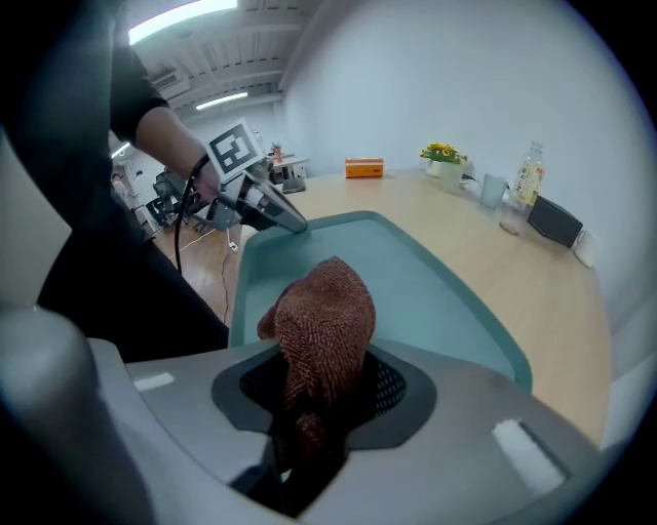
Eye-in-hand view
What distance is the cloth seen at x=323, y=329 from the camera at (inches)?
roughly 3.1 inches
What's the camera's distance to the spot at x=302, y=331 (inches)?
roughly 3.1 inches
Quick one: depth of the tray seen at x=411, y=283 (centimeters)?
roughly 17.1 centimeters
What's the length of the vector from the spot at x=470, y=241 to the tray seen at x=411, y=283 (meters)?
roughly 0.180 meters
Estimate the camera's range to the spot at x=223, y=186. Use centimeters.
roughly 17.4 centimeters
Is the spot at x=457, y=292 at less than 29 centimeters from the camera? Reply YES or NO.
YES
